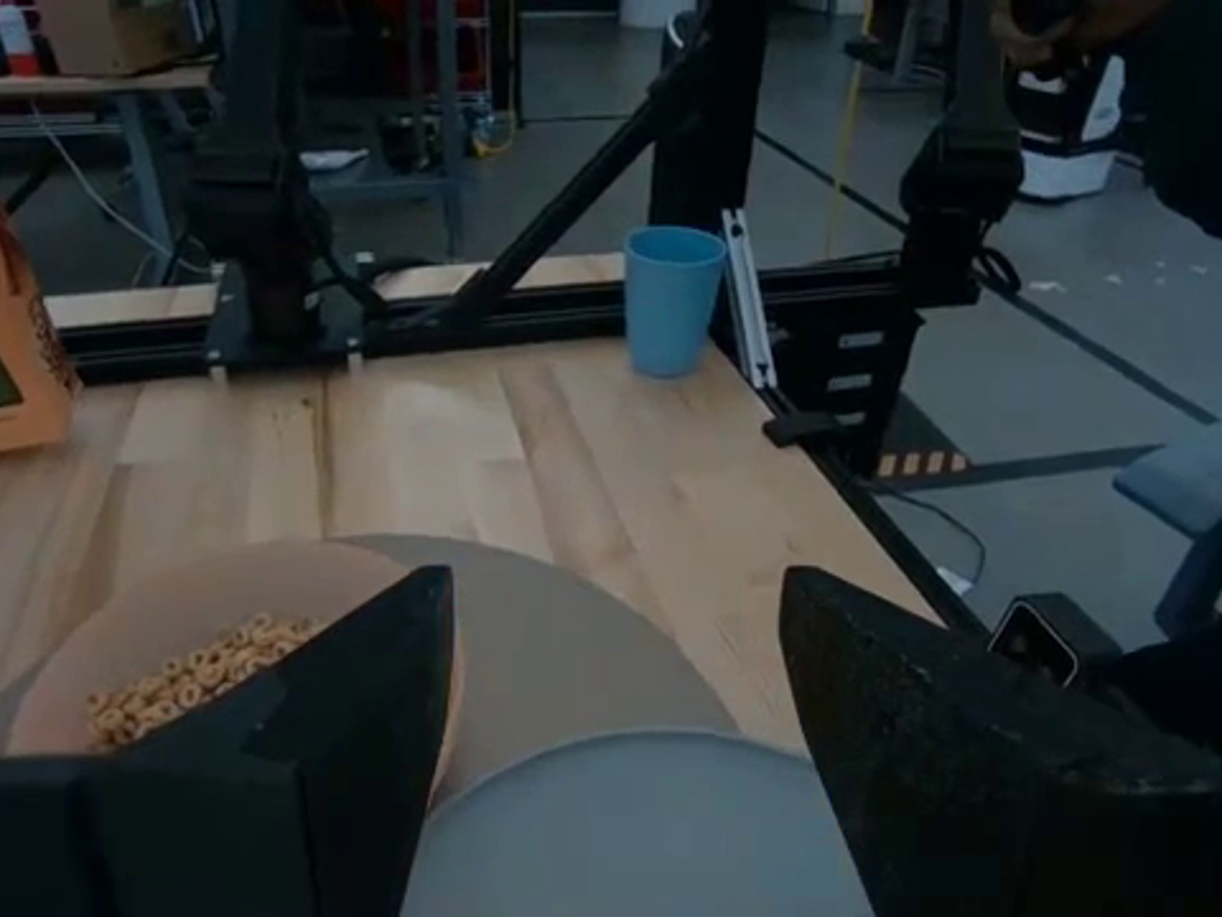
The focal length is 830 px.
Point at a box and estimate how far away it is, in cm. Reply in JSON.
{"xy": [113, 36], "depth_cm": 218.9}
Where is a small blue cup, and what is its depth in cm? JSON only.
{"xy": [673, 253], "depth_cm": 66.2}
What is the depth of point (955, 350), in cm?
261.6
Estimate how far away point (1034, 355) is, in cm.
259.4
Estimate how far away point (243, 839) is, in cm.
4.9
